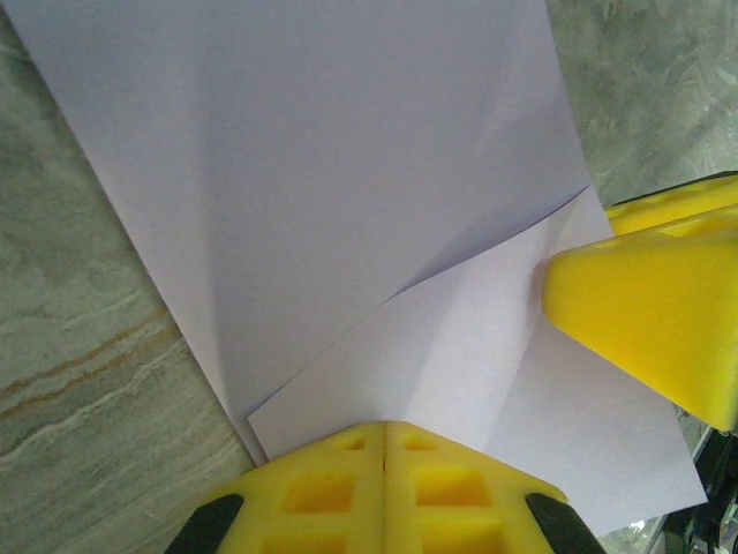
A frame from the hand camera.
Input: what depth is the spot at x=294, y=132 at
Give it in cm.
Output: 7 cm
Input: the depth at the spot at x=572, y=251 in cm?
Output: 10 cm
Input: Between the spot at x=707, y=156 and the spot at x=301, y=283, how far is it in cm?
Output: 20 cm
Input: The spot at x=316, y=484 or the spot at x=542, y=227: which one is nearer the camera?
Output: the spot at x=316, y=484
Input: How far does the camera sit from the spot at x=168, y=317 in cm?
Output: 6 cm
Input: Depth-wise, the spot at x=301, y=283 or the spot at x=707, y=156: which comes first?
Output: the spot at x=301, y=283
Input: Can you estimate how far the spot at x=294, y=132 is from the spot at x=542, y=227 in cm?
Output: 7 cm
